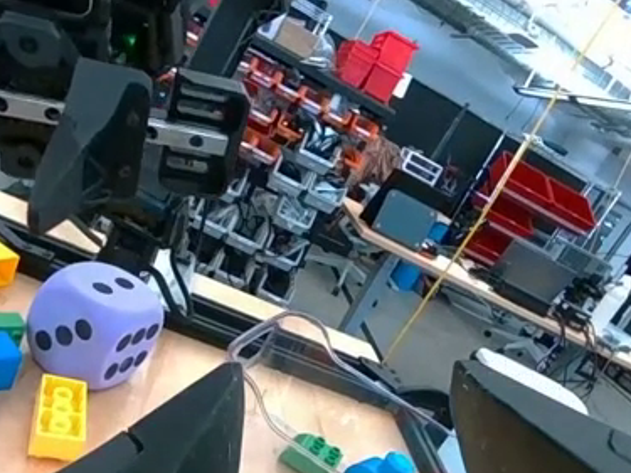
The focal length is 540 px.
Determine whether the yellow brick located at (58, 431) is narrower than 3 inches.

yes

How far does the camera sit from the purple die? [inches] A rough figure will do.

~16 inches

